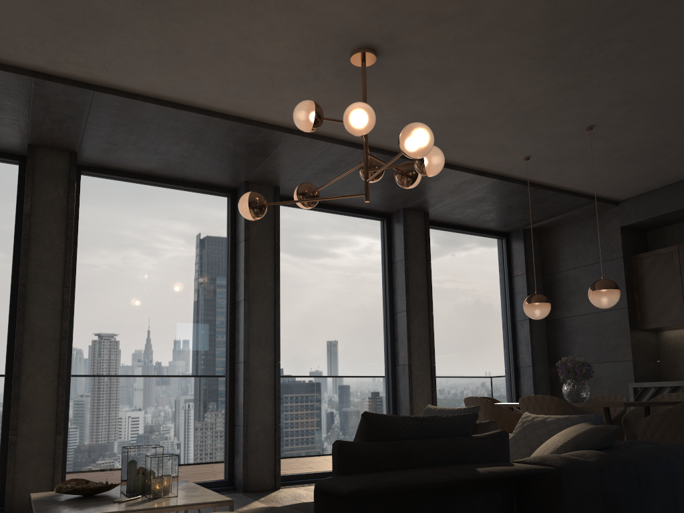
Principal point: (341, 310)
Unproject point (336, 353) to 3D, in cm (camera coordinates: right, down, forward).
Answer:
(-6, 47, 646)

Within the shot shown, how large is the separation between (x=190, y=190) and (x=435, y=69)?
9.48 feet

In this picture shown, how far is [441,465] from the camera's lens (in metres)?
2.13

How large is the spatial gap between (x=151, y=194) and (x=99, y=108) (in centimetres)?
138

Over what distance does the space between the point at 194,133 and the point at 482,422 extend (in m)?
3.21

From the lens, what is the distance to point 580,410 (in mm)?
4081

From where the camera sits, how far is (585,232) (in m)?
7.26

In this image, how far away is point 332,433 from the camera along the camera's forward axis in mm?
6297

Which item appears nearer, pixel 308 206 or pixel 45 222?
pixel 308 206

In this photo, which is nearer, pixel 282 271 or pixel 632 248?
pixel 282 271

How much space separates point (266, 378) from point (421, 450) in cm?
378

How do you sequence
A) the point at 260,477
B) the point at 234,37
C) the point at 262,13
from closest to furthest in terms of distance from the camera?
the point at 262,13 → the point at 234,37 → the point at 260,477

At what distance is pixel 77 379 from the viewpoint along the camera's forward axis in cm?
517

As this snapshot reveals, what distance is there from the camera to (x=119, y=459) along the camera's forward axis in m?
5.24

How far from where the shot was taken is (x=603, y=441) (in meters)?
2.51

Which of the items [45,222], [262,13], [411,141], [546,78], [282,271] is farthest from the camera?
[282,271]

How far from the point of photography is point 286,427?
6.05 meters

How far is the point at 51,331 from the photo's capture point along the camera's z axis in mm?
4880

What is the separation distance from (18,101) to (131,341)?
218 centimetres

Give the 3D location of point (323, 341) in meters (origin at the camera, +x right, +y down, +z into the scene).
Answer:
(-0.20, 0.34, 6.40)

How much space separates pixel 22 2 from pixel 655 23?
3709 mm

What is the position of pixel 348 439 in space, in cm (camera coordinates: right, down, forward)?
(7, 139, 638)
